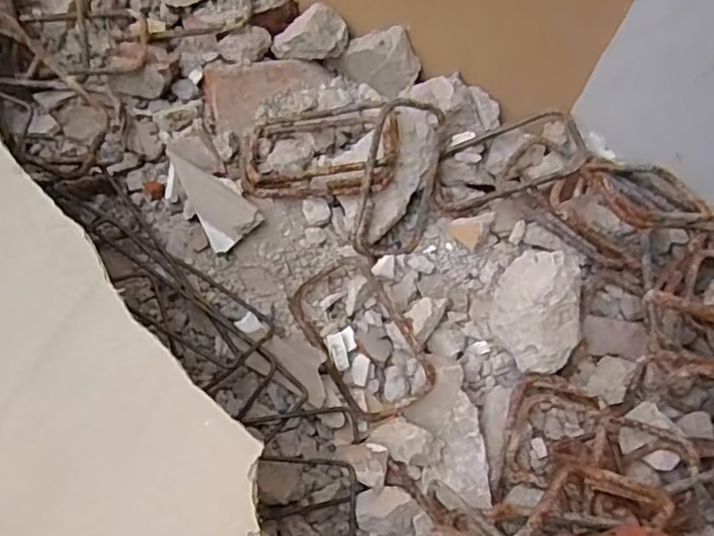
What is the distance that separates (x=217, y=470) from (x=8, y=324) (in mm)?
166

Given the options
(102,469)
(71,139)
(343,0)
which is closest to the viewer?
(102,469)

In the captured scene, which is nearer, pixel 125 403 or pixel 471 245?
pixel 125 403

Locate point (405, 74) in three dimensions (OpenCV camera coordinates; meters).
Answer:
(0.051, -0.209, 0.710)

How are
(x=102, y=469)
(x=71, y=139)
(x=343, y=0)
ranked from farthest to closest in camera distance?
(x=343, y=0) → (x=71, y=139) → (x=102, y=469)

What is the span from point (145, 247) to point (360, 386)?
233 mm

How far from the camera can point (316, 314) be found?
612 mm

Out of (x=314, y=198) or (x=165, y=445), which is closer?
(x=165, y=445)

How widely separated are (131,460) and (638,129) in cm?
56.1

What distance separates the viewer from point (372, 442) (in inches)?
21.56

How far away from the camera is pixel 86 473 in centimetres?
36.8

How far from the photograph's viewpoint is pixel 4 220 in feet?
1.365

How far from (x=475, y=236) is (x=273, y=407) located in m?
0.260

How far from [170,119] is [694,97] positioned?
50.6 centimetres

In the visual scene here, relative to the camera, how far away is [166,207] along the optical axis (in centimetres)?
62.8

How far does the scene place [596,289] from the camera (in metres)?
0.663

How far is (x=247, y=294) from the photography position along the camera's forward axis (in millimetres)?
616

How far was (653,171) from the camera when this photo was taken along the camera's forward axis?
26.78 inches

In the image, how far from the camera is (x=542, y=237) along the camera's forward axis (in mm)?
660

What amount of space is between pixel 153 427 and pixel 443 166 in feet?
1.449

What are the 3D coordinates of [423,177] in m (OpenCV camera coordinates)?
(0.065, -0.090, 0.657)

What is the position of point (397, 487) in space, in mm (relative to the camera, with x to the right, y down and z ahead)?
(32, 180, 530)
